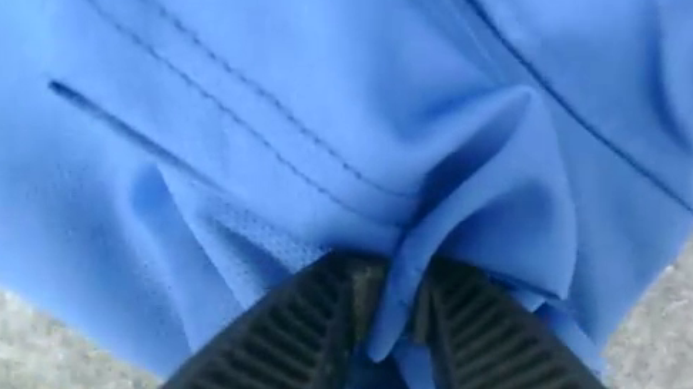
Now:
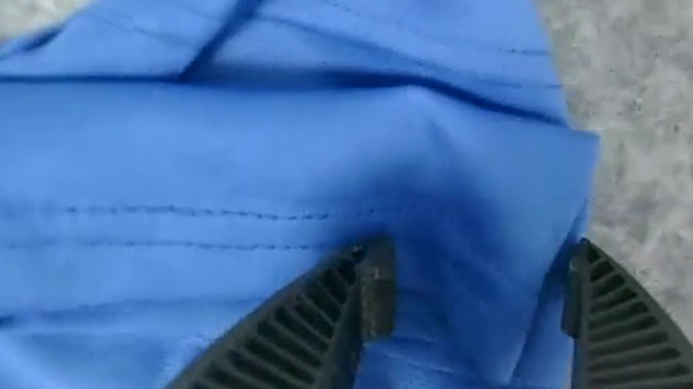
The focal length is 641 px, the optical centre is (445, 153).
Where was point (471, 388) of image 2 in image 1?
[663, 137]
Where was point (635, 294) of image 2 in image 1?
on the gripper
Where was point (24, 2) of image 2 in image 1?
out of view
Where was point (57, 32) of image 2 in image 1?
out of view
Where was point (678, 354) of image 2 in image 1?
on the gripper
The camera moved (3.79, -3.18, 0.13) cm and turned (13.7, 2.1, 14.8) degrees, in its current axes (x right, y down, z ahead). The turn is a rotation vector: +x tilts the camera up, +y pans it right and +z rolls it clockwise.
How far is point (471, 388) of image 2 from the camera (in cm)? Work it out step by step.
In image 1: (663, 137)
Lens distortion: small
Without the rotation = (663, 137) rotated by (-13.7, -2.1, -14.8) degrees = (648, 237)
Disparity in x = 648 − 471 = 177 px
Pixels from centre = 648 − 445 = 203 px
Depth = (focal length × move right − pixels from centre × move ahead) / disparity = (641 × 3.79 − 203 × 0.13) / 177 = (2429.39 − 26.39) / 177 = 2403 / 177 = 13.6 cm
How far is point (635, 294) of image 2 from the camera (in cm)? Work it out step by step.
In image 1: it moves with the camera, so can't triangulate
Depth by eye ≈ 11.2 cm
